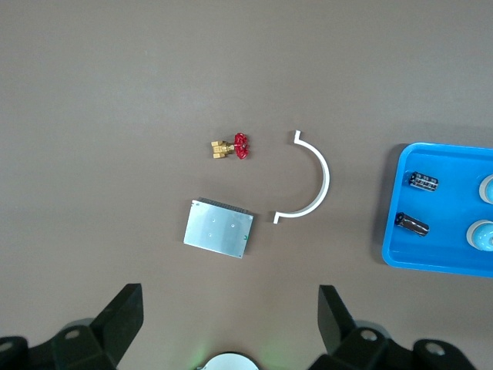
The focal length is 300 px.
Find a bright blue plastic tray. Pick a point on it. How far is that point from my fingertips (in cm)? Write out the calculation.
Where the fingertips would meet: at (230, 301), depth ≈ 16.4 cm
Bright blue plastic tray: at (449, 210), depth ≈ 62.5 cm
Ahead = object depth − fingertip depth = 62.5 − 16.4 = 46.1 cm
Right of the fingertips ≈ 43.4 cm
Down from the fingertips ≈ -1.6 cm
Distance = √(ahead² + right² + down²) = √(46.1² + 43.4² + (-1.6)²) = 63.3 cm
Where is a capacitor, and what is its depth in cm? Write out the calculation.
Pixel: (406, 221)
Opposite edges: (396, 217), (428, 231)
Size in the image = √((428 − 396)² + (231 − 217)²) = 35 px
True size ≈ 6.8 cm
Depth = focal length × true size / size in the image = 300 × 6.8 / 35 = 58.3 cm
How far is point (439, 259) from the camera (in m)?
0.637
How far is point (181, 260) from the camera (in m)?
0.682
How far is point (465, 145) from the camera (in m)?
0.602
